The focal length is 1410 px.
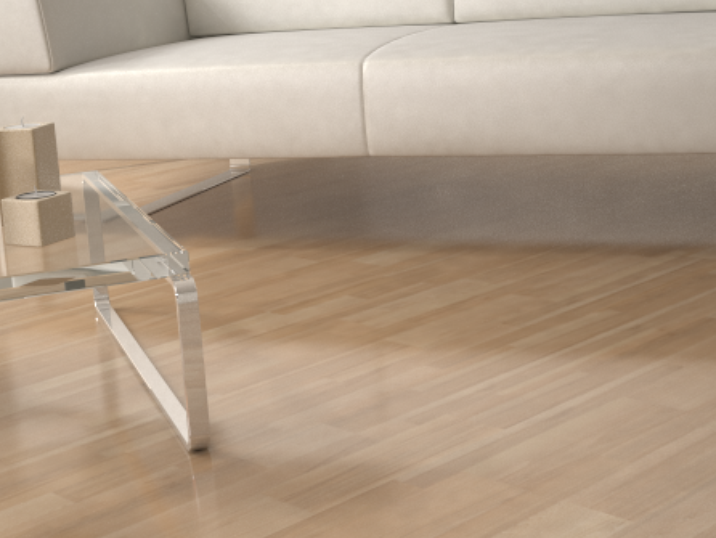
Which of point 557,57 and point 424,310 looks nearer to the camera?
point 424,310

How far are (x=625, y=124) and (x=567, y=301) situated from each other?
0.39m

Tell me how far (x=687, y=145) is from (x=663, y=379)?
0.70m

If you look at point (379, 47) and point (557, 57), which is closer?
point (557, 57)

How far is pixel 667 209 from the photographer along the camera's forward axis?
2.95 meters

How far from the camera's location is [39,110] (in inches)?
116

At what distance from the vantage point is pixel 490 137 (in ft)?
8.54

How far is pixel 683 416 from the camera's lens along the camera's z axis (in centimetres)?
177

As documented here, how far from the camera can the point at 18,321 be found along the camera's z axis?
7.97ft

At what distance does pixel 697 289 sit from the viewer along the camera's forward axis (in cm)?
233

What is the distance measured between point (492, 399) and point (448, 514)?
0.37 metres

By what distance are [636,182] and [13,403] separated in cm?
174

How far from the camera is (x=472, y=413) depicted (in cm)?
183

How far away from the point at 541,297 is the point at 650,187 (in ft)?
3.12

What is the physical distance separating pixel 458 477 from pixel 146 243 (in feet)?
1.61

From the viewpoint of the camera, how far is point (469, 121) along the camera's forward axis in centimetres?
261

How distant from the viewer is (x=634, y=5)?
304cm

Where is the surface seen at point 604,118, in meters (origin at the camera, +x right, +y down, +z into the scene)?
(0.44, -0.27, 2.52)

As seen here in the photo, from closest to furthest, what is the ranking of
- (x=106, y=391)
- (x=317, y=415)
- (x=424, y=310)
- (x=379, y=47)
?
(x=317, y=415) → (x=106, y=391) → (x=424, y=310) → (x=379, y=47)

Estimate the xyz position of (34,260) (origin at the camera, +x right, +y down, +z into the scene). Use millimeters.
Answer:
(-398, -10, 1728)

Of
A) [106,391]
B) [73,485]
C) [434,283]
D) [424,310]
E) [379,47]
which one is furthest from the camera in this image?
[379,47]

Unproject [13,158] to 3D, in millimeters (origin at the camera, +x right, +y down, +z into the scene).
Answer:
(-476, -153, 1925)

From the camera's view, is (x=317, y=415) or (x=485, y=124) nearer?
(x=317, y=415)
